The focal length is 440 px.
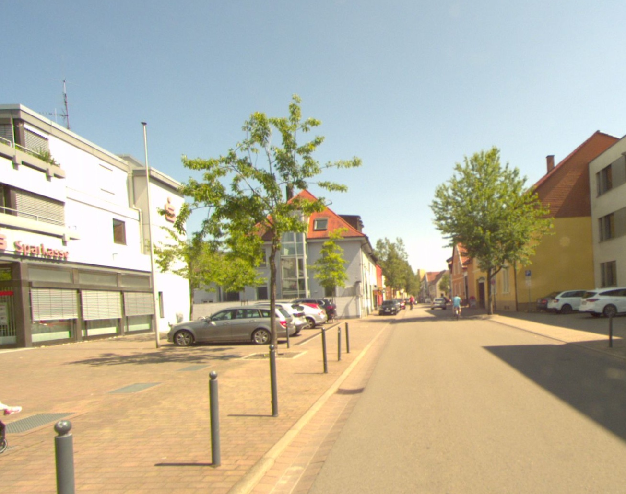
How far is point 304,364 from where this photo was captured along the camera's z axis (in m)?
11.7

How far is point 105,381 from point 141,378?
70 centimetres

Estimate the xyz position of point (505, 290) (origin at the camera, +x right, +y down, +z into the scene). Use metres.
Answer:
(16.39, 3.47, 34.23)

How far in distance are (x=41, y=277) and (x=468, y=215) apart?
23495mm

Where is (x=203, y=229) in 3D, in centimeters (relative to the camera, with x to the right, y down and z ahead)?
(-293, -42, 1409)

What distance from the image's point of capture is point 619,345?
10.4m

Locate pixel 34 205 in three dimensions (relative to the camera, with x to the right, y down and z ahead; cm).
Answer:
(-1065, -144, 2120)

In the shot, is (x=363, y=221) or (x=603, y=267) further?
(x=363, y=221)

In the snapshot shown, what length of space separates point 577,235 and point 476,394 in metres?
28.6

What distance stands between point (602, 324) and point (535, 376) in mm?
12463

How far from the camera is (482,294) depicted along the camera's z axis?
46.1m

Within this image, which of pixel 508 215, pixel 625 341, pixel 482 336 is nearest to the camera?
pixel 625 341

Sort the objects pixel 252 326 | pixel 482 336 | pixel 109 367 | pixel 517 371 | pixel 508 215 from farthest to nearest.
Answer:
pixel 508 215
pixel 252 326
pixel 482 336
pixel 109 367
pixel 517 371

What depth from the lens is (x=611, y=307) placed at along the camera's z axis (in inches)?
719

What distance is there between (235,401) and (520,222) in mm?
28645

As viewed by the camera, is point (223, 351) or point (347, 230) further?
point (347, 230)

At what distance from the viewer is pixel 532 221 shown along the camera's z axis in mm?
30333

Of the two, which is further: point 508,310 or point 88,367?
point 508,310

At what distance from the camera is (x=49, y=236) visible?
21.0 meters

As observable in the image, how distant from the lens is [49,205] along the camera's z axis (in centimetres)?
2200

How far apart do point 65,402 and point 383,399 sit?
580 centimetres

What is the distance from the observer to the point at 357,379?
31.2 feet

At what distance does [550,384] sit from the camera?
22.2ft
